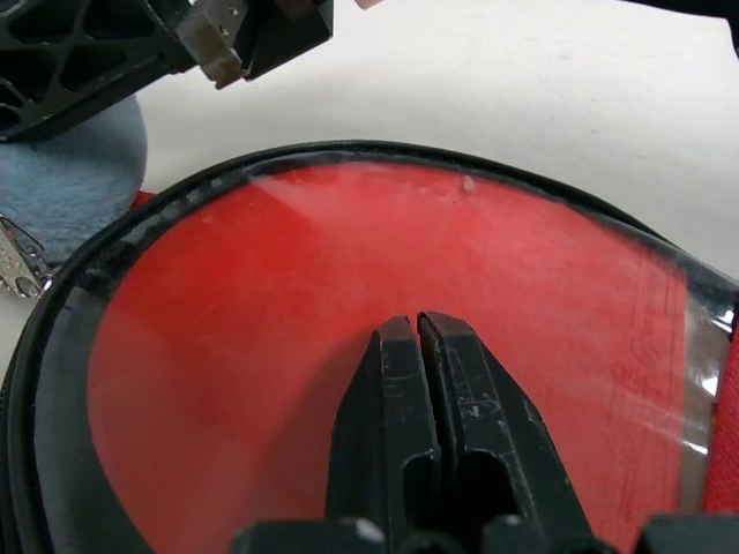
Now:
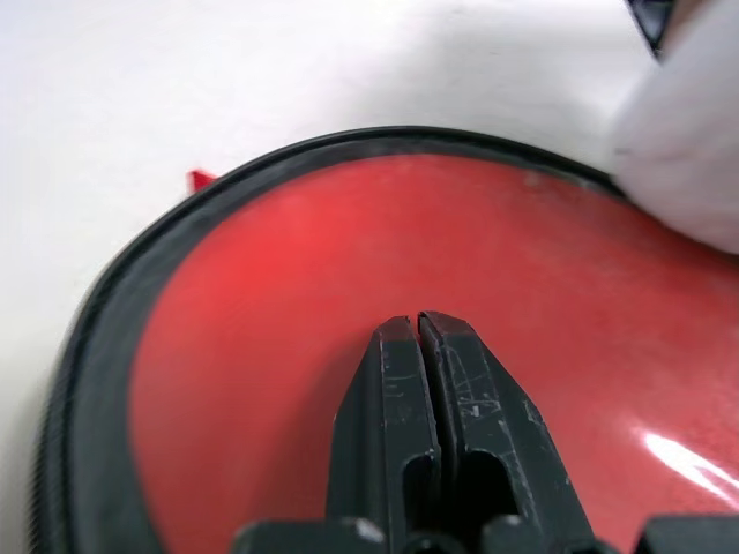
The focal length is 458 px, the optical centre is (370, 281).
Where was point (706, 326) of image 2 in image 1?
out of view
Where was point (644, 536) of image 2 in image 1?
on the gripper
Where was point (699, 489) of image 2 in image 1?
out of view
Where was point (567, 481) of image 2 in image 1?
on the gripper
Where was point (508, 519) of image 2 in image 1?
on the gripper
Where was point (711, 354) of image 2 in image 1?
out of view
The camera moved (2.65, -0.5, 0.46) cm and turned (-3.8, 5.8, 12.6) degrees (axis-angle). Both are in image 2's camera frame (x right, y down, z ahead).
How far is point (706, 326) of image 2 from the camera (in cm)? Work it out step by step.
Match in image 1: out of view, so can't triangulate
Depth by eye: about 12.0 cm
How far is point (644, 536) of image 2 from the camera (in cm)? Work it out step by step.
Match in image 1: it moves with the camera, so can't triangulate
Depth by eye: about 4.6 cm
